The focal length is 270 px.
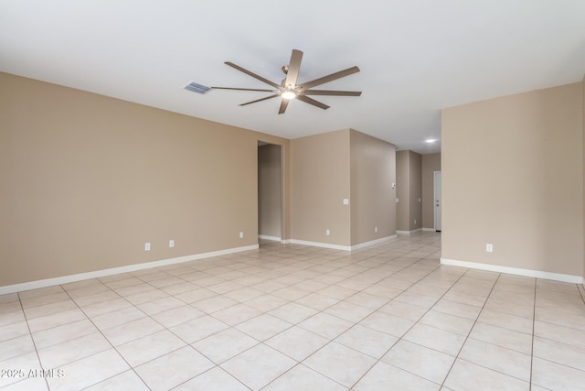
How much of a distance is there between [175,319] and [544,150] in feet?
16.8

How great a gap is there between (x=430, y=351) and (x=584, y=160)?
354cm

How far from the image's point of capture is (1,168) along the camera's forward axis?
10.7ft

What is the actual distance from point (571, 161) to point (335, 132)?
382 centimetres

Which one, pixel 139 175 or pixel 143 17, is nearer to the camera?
pixel 143 17

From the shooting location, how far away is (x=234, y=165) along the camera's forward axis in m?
5.76

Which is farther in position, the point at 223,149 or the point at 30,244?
the point at 223,149

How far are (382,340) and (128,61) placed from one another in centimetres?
377

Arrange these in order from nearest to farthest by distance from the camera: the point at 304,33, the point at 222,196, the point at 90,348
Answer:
the point at 90,348 < the point at 304,33 < the point at 222,196

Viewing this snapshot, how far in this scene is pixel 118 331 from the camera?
92.2 inches

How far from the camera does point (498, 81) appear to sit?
3537 mm

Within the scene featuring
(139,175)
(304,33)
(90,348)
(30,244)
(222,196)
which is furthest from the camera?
(222,196)

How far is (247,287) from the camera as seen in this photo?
3.47m

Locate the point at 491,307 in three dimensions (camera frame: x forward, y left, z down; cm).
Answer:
(282, -206, 115)

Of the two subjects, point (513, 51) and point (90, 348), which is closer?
point (90, 348)

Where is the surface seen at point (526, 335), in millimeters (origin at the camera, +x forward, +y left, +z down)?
(2234, -1920, 1145)

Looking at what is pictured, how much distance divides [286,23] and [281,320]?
264 centimetres

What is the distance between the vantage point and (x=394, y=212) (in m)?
7.62

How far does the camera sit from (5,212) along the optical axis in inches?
129

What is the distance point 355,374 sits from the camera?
5.73 ft

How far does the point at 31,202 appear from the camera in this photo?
3443 mm

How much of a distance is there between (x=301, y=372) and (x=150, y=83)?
3.76 meters

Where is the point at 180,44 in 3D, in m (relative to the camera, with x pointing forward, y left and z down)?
(2.70, 1.11, -1.49)
